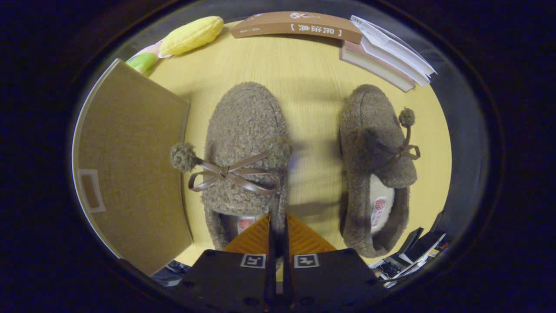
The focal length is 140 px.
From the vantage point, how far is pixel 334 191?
166 millimetres

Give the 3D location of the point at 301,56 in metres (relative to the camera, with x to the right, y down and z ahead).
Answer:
(0.034, -0.209, 0.179)

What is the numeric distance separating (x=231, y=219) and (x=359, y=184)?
13.3 cm

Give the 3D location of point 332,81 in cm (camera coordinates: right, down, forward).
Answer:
(7.7, -14.1, 17.6)

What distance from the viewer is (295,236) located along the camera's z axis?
9.6 centimetres

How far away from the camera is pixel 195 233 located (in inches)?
6.30

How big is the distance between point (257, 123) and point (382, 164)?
0.385 ft

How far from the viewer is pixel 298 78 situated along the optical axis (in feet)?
0.576

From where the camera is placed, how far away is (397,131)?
0.321 ft

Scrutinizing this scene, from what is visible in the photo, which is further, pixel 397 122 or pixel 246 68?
pixel 246 68

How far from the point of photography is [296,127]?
0.171 metres

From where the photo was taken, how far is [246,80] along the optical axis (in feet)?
0.574

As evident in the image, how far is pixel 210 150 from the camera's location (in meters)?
0.131

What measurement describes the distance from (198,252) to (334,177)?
0.253 meters

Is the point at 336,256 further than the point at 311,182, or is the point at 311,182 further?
the point at 311,182

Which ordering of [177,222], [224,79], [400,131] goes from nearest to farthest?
[400,131] < [177,222] < [224,79]

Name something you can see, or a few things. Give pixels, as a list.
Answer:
- yellow plush toy (191, 34)

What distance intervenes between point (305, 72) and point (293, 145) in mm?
138
